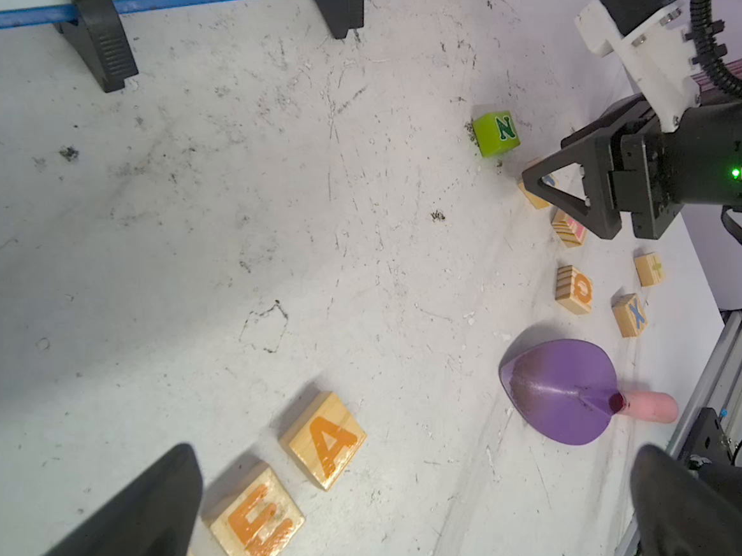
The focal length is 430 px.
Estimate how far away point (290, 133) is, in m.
0.249
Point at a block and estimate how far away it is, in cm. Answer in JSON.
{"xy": [323, 440], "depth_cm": 20.4}
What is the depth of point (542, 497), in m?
0.301
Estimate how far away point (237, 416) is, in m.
0.197
